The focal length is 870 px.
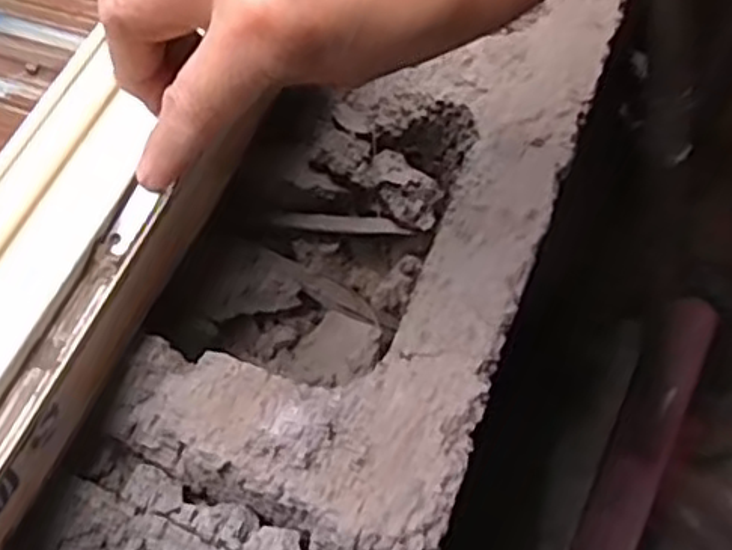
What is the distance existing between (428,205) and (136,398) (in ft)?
0.522

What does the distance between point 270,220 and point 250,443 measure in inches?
4.94

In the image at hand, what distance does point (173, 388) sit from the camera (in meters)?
0.276

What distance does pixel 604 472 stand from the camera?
921 millimetres

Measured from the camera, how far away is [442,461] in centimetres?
27.7

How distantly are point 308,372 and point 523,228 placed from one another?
0.331 feet

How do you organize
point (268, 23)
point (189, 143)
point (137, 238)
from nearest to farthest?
point (268, 23) < point (189, 143) < point (137, 238)

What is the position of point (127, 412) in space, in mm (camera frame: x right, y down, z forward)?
(-82, 47, 288)

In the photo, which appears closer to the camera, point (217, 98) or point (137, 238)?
point (217, 98)

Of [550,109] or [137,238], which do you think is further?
[550,109]

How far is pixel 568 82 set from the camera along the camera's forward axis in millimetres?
371

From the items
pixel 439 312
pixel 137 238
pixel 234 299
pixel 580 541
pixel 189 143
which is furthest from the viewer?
pixel 580 541

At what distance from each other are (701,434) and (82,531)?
3.280 ft

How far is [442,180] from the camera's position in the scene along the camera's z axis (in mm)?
396

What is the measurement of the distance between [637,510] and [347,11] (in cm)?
77.2

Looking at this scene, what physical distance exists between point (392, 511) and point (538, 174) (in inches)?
5.69

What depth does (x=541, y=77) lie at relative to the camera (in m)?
0.371

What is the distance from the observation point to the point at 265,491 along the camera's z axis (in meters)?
0.266

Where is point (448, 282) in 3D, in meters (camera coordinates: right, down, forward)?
(0.026, 0.002, 0.314)

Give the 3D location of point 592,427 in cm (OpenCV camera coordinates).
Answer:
(21.6, 15.0, 92.3)

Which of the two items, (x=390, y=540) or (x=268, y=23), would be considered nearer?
(x=268, y=23)

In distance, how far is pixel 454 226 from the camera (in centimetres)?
32.8

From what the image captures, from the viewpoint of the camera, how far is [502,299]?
31.3 centimetres
